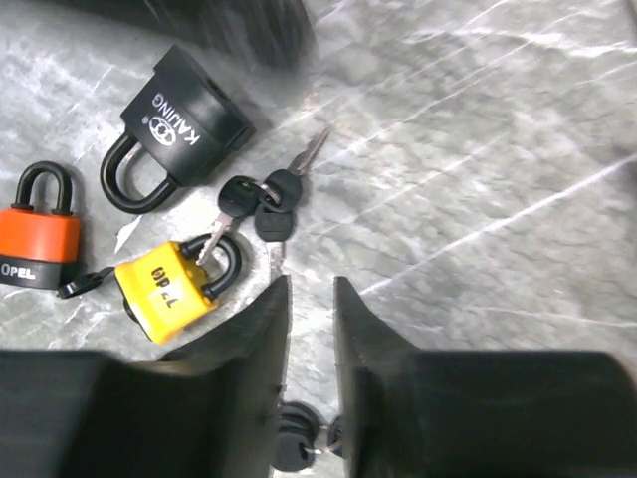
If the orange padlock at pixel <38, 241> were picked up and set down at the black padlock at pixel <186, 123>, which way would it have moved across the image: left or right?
Right.
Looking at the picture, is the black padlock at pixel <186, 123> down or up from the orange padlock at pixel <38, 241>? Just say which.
Up.
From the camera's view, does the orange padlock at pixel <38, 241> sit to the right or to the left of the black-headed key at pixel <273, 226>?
Left.
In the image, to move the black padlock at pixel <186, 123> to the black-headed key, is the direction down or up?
Down.
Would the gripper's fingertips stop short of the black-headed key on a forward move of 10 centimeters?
No.
